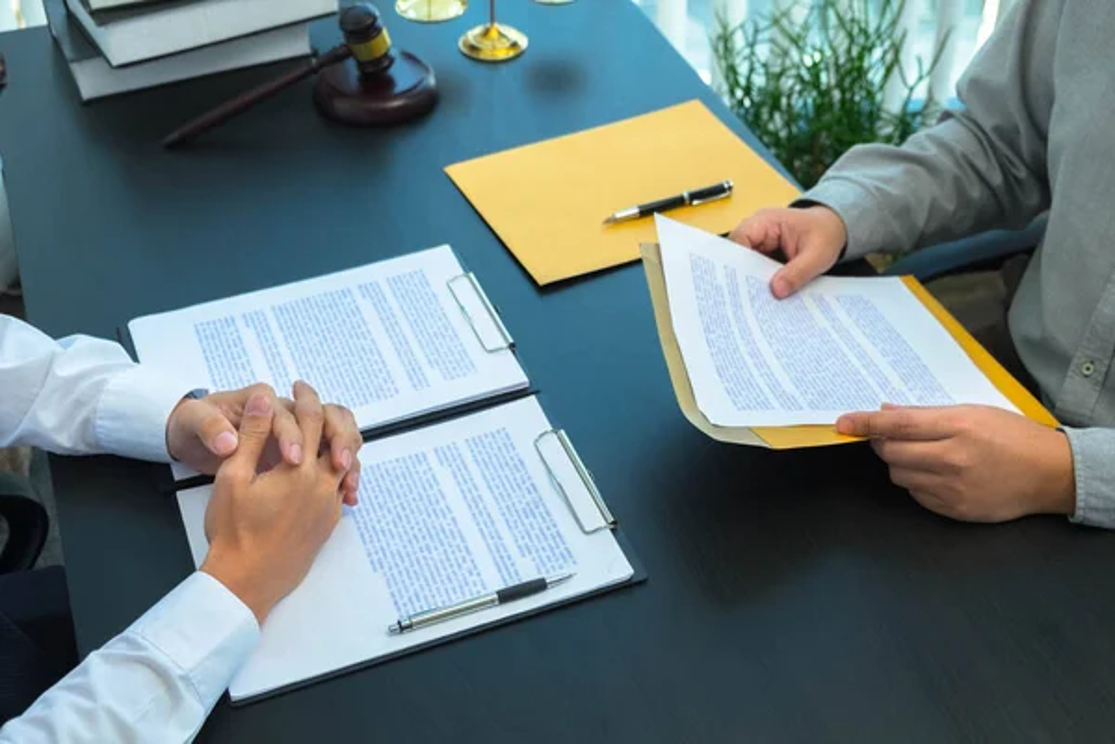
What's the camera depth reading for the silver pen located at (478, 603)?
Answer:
Approx. 1.32 metres.
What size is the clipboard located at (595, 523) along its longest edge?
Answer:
Approx. 0.31 metres.
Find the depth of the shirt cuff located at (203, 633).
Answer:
Approx. 1.28 metres.
